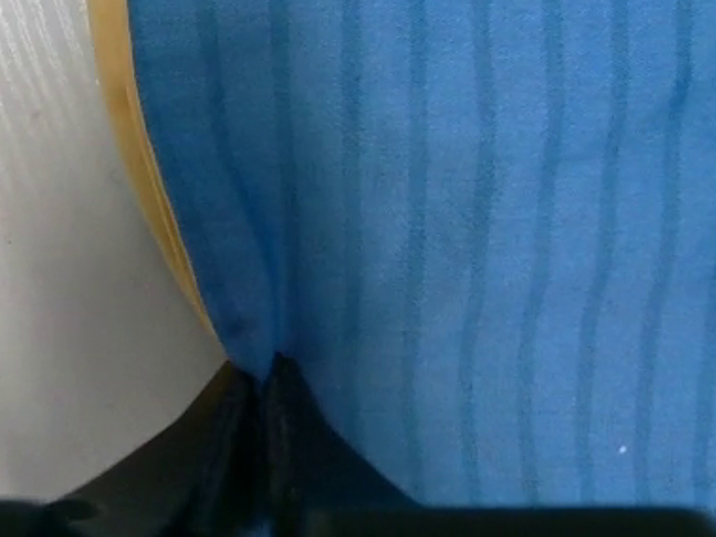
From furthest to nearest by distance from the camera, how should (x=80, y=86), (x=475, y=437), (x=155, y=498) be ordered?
(x=475, y=437) > (x=80, y=86) > (x=155, y=498)

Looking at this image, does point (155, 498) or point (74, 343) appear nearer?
point (155, 498)

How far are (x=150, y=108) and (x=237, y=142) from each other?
1.6 cm

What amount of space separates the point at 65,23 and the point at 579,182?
97mm

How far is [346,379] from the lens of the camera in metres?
0.147

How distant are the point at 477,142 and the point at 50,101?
0.076 m

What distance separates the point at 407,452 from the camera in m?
0.153

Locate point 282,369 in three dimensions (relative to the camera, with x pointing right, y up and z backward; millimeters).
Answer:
(-14, -18, -134)

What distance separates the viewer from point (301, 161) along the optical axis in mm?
134

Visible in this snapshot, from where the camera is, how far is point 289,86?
0.130 metres

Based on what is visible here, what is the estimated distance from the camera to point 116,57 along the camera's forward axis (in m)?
0.124

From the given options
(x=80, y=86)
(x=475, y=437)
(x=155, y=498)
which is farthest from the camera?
(x=475, y=437)

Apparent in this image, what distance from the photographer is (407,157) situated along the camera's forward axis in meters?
0.136

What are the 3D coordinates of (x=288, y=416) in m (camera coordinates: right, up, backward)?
(-0.010, -0.022, -0.107)

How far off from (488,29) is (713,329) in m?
0.075

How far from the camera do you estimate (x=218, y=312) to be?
0.138 metres

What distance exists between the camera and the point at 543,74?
13.5 centimetres

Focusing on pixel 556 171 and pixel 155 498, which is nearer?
pixel 155 498

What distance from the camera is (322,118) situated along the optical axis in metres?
0.132

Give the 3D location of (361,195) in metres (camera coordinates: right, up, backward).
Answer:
(0.000, 0.013, -0.137)

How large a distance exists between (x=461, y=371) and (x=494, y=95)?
0.053 m

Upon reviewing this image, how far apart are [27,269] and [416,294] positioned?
0.241ft

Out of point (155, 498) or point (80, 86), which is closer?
point (155, 498)
